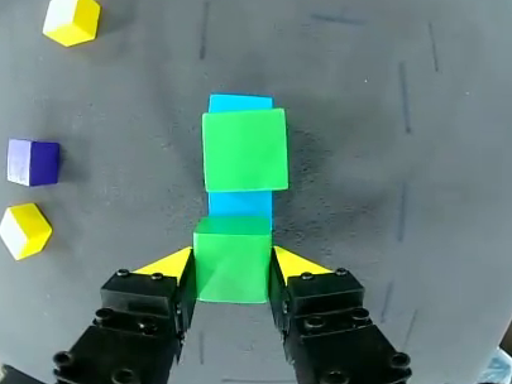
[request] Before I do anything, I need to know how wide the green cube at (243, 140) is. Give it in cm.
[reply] 2.9 centimeters
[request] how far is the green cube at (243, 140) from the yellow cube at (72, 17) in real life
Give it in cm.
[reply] 14.5 centimeters
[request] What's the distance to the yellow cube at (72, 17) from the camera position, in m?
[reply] 0.132 meters
